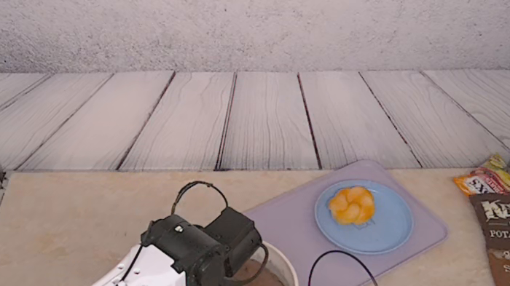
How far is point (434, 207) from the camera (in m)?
1.167
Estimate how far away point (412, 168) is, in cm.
126.2
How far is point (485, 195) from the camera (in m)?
1.148
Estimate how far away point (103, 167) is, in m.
1.264
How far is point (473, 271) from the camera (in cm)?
105.9
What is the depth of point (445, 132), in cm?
119.5
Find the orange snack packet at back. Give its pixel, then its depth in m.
(493, 176), 1.180 m
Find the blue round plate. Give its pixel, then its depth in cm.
(390, 228), 112.6 cm
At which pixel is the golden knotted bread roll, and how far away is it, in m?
(352, 206), 1.123 m
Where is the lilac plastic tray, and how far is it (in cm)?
(424, 230), 111.9 cm
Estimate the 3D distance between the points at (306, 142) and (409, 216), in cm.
27.1
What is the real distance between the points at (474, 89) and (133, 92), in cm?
68.9
